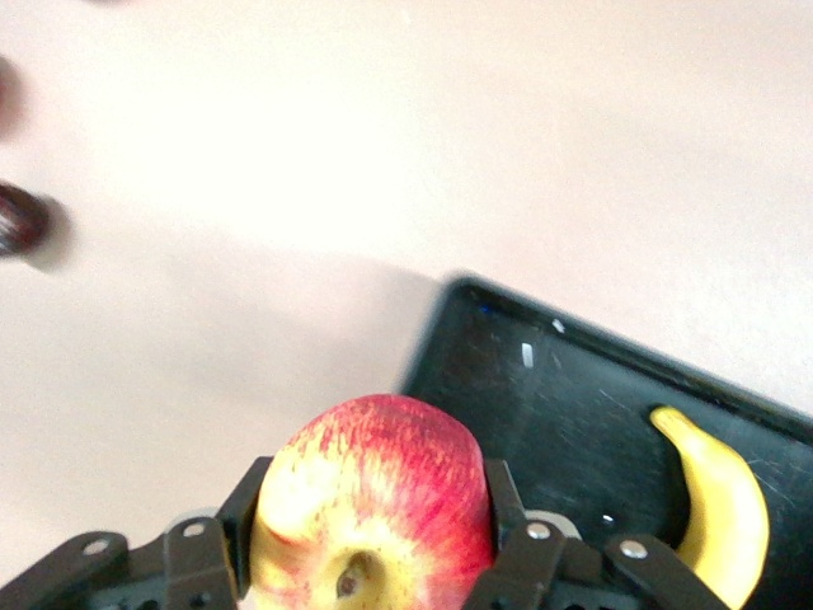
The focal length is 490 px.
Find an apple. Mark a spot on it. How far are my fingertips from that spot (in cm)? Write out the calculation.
Where the fingertips would meet: pixel (379, 496), depth ≈ 16.4 cm
Apple: pixel (374, 517), depth ≈ 11.4 cm
Forward = object depth - fingertip depth = 11.4 - 16.4 = -5.0 cm
Right of the fingertips ≈ 0.2 cm
Down from the fingertips ≈ -1.4 cm
Distance = √(forward² + right² + down²) = √((-5.0)² + 0.2² + (-1.4)²) = 5.2 cm
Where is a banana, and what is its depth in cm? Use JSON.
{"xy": [724, 547], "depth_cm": 28.6}
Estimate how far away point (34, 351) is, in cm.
41.5
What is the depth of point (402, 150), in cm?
35.2
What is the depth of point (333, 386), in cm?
36.9
